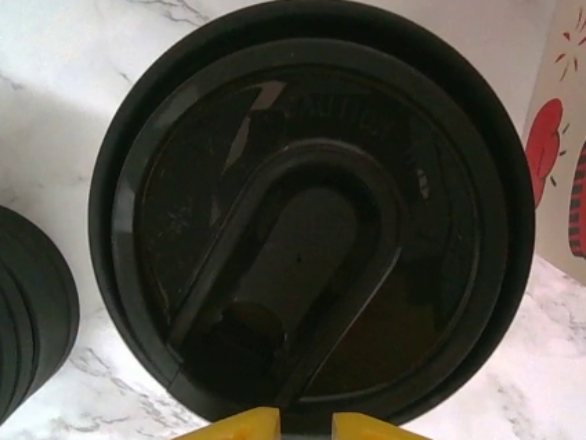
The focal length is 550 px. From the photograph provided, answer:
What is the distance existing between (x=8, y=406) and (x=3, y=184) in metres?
0.090

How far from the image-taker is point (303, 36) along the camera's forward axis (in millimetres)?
103

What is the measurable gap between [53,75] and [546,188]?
0.189 meters

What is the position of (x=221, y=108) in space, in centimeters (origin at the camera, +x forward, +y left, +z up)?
(10.4, 1.3, 2.1)

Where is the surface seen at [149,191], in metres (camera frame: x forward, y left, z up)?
(0.108, 0.028, 0.006)

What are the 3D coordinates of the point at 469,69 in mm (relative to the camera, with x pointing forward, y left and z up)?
(99, -32, 27)

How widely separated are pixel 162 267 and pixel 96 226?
0.051 ft

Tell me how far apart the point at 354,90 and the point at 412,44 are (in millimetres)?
14

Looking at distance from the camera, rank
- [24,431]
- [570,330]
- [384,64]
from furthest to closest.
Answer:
[24,431]
[570,330]
[384,64]

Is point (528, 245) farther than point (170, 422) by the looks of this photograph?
No

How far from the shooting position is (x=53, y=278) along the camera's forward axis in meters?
0.216

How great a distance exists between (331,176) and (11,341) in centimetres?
13.6

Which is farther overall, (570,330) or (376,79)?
(570,330)

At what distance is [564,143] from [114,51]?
6.59 inches

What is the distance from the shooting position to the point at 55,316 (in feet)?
0.695

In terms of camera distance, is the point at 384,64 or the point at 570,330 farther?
the point at 570,330

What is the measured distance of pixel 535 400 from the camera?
0.750 ft

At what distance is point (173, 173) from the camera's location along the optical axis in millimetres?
107

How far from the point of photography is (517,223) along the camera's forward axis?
0.102 m

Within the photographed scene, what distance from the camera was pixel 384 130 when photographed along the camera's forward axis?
0.330 feet

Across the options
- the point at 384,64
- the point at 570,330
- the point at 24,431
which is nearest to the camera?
the point at 384,64

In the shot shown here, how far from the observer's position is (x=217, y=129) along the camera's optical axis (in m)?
0.105

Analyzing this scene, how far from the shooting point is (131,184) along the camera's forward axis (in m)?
0.107
